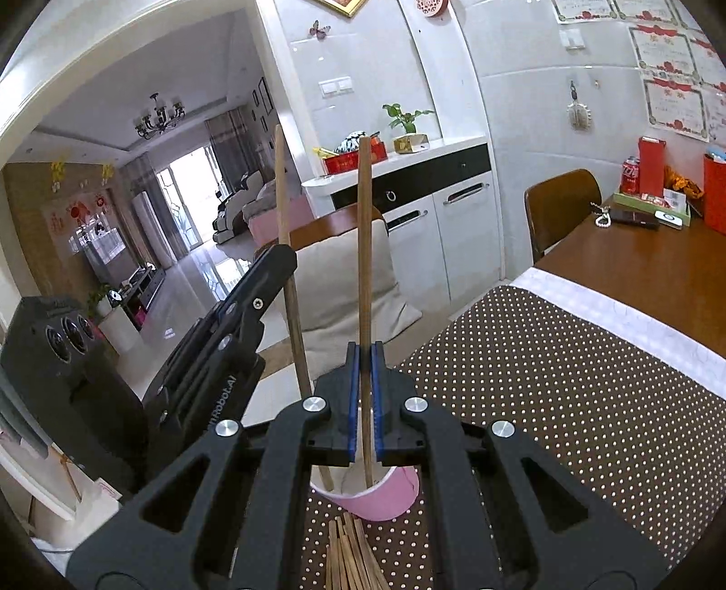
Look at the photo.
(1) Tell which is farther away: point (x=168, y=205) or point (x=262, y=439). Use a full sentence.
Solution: Out of point (x=168, y=205) and point (x=262, y=439), the one further from the camera is point (x=168, y=205).
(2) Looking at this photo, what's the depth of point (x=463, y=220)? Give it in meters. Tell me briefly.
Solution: The photo places point (x=463, y=220) at a depth of 1.29 m.
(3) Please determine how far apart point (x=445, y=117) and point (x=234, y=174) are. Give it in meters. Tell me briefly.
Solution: As the crow flies, point (x=445, y=117) to point (x=234, y=174) is 4.41 m.
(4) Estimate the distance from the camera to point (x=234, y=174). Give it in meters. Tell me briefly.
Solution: Point (x=234, y=174) is at a depth of 4.54 m.
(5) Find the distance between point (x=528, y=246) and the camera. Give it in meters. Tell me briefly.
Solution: The depth of point (x=528, y=246) is 1.33 m.
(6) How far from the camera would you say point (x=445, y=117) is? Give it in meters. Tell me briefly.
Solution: The photo places point (x=445, y=117) at a depth of 1.35 m.
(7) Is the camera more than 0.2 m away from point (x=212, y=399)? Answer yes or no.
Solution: No
